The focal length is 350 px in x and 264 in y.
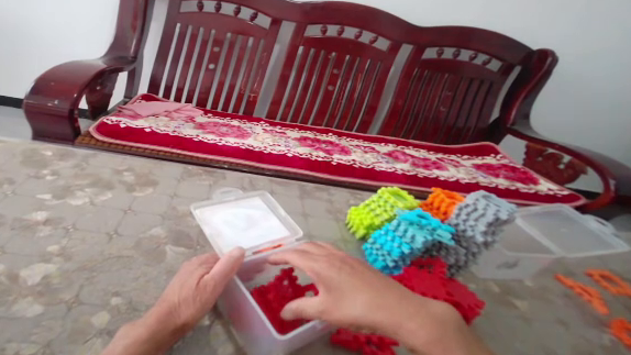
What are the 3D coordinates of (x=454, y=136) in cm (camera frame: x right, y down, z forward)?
(61.7, -26.3, 170.9)

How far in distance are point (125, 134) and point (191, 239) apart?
58.3 cm

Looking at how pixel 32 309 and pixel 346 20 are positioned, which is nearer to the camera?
pixel 32 309

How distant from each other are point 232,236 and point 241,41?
112.8cm

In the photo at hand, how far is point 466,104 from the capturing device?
5.356ft

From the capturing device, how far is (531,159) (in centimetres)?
162.1

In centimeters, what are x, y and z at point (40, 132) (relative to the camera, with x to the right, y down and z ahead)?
(-72.5, -14.5, 79.0)

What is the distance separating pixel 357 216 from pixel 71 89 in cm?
77.6

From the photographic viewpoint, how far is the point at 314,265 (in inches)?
14.52

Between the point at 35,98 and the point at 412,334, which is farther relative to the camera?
the point at 35,98

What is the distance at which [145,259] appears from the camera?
0.449 metres

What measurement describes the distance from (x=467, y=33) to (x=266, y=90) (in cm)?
85.2

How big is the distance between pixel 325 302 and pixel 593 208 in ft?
4.239

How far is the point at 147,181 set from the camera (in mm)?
572

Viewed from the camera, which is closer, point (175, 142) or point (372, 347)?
point (372, 347)

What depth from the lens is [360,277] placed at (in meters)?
0.359

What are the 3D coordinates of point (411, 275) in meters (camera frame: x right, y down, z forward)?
(0.116, 0.160, 0.525)

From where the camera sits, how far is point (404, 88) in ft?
4.860

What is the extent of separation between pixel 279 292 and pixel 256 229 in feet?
0.298

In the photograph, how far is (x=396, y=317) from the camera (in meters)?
0.334

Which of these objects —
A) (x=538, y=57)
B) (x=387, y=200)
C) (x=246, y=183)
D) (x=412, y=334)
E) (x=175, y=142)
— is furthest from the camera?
(x=538, y=57)

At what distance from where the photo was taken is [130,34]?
107.5 cm

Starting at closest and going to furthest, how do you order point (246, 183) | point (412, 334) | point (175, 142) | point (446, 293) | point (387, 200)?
point (412, 334), point (446, 293), point (387, 200), point (246, 183), point (175, 142)
